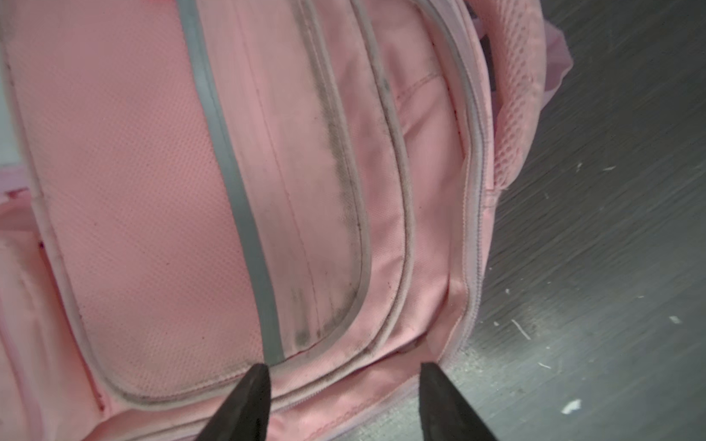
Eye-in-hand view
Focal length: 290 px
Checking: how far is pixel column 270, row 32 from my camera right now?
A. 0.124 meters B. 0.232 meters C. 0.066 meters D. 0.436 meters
A. 0.124 meters
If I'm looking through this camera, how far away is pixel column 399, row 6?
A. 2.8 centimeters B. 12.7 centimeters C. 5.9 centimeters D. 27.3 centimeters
B. 12.7 centimeters
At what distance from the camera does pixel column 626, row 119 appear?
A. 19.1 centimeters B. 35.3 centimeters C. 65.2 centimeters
A. 19.1 centimeters
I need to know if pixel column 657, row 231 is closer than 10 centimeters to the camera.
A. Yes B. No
B. No
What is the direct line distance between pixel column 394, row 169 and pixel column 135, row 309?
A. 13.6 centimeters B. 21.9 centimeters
A. 13.6 centimeters
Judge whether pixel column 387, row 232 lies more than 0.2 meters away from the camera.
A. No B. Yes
A. No
